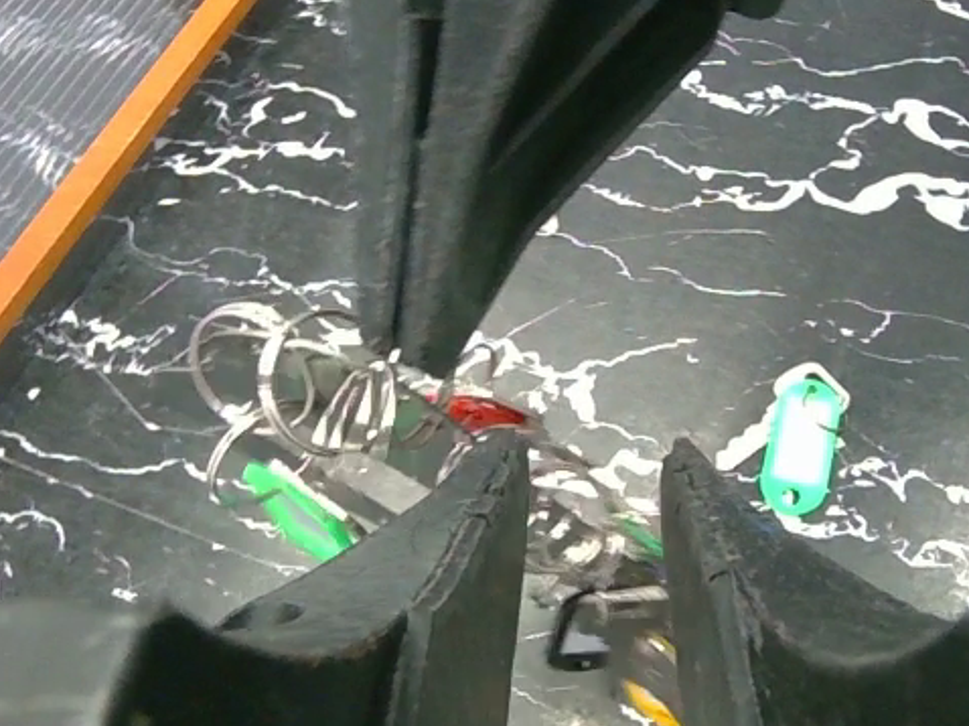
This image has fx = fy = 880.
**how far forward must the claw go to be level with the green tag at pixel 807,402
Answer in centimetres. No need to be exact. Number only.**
10

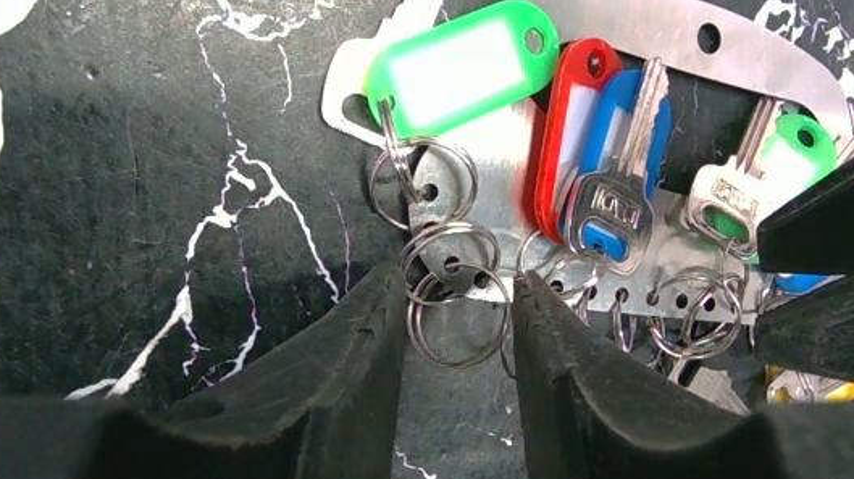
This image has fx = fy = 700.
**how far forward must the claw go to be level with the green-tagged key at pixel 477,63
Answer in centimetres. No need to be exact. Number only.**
4

